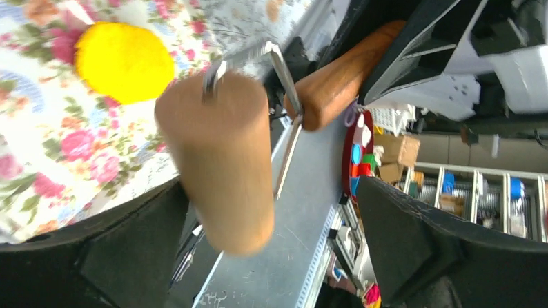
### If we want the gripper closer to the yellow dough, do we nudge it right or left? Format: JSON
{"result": "left"}

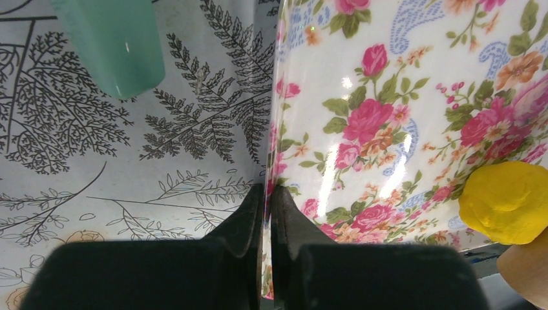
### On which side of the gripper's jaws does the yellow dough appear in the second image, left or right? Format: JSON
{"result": "right"}

